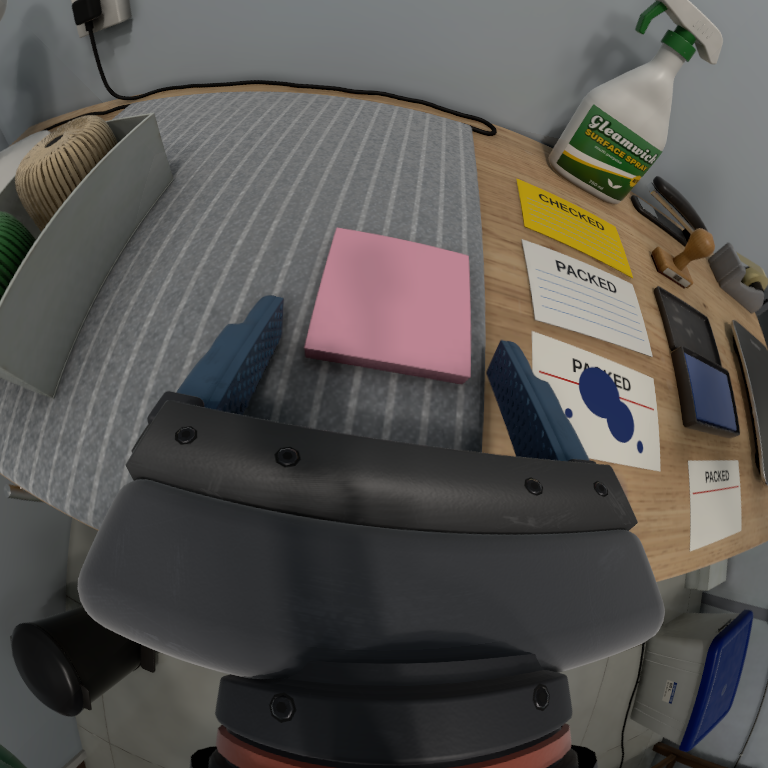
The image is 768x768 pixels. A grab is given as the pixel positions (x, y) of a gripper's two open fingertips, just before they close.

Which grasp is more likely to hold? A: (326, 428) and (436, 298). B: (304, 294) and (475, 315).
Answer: B

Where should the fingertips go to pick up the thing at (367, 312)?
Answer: [[307, 286], [477, 319]]

